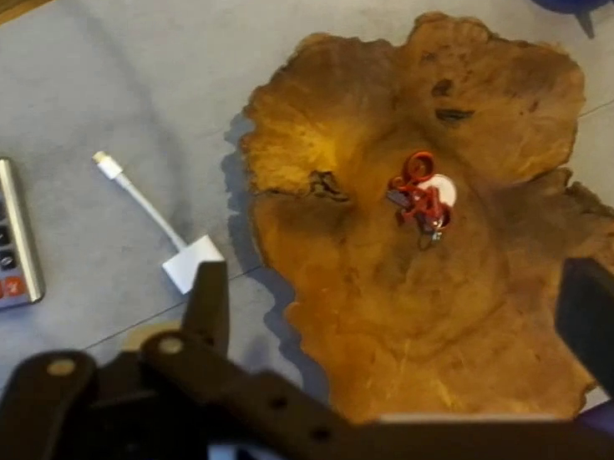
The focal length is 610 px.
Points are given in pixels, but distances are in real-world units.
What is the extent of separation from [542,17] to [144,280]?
0.34 meters

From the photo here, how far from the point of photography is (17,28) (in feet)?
1.28

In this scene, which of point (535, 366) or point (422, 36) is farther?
point (535, 366)

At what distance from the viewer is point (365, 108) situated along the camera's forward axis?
0.40 metres

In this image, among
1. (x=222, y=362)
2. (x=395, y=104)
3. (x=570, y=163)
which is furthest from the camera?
(x=570, y=163)

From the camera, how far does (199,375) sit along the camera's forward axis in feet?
0.35

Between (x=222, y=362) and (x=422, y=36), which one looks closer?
(x=222, y=362)

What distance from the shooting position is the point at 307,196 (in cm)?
39.1

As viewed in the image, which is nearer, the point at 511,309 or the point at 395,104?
the point at 395,104

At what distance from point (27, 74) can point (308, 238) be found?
0.22 m

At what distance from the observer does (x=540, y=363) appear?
0.45 meters

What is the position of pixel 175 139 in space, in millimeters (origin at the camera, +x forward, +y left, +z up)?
(418, 91, 63)

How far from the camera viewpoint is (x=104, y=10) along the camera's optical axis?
0.39m

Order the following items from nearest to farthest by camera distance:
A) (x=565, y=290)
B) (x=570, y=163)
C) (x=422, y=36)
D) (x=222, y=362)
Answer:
(x=222, y=362) → (x=565, y=290) → (x=422, y=36) → (x=570, y=163)

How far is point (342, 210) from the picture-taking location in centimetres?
40.9

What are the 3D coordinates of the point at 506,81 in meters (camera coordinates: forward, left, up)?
(0.404, -0.130, 0.097)

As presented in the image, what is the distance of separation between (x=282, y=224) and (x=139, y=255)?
0.366 feet

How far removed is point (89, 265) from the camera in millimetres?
430

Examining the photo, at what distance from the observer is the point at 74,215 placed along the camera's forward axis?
42.1cm

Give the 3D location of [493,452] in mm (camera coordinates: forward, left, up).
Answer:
(92, -27, -33)

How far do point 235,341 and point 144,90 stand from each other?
193mm

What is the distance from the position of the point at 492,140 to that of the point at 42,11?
0.31 meters
